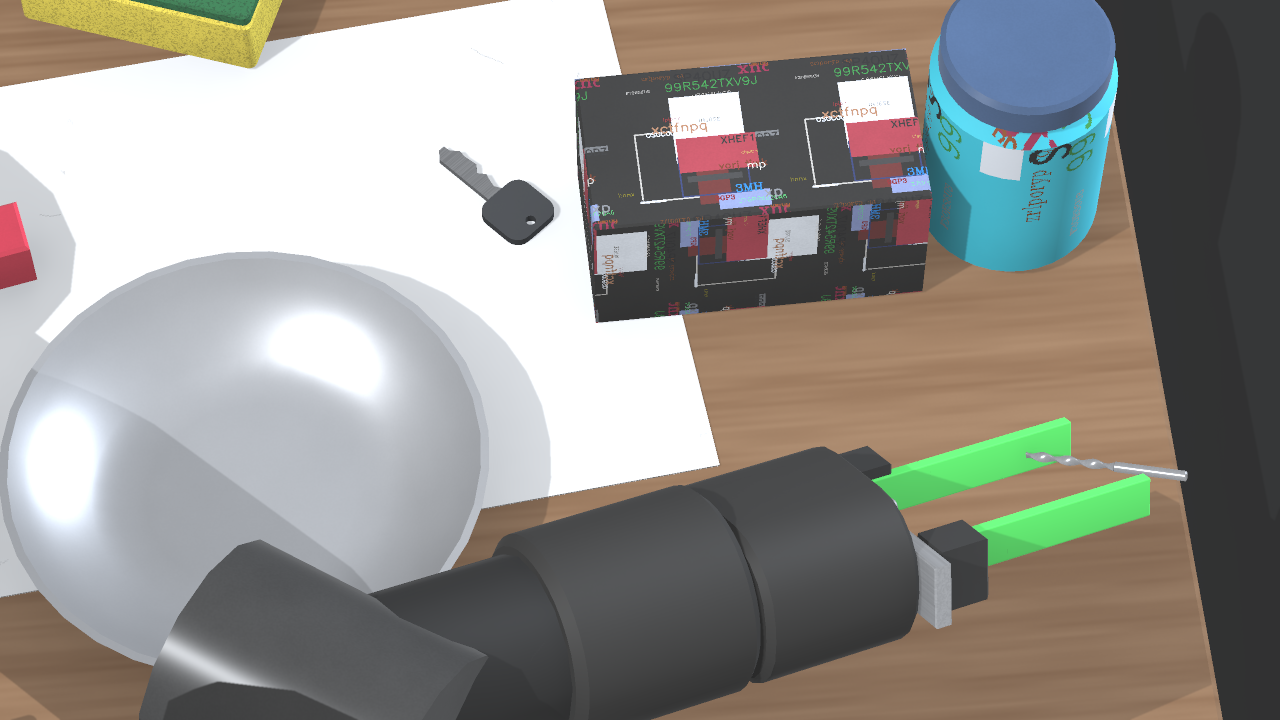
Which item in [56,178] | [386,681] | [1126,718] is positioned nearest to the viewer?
[386,681]

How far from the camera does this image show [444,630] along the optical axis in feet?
3.836

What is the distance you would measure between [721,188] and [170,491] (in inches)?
8.90

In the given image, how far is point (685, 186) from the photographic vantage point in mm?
1433

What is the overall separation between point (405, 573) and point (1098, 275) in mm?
287

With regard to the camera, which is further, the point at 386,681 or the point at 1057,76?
the point at 1057,76

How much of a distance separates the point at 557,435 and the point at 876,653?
0.144 m

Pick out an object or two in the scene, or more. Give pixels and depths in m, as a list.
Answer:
- bowl [238,440]: 1.449 m
- jar [1018,128]: 1.409 m

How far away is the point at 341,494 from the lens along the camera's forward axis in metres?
1.437

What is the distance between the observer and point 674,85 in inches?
57.30

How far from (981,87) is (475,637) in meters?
0.339

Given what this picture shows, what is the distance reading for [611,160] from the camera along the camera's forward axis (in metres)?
1.439

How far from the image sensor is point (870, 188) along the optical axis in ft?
4.698

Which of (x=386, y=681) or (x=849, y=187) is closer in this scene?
(x=386, y=681)

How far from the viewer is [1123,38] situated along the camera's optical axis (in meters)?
1.742

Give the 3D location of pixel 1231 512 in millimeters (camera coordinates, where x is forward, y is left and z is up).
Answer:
(1574, -233, -60)

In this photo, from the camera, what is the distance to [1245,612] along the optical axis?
156.0 centimetres

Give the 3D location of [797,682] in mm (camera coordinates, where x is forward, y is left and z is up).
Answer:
(1403, -55, -113)
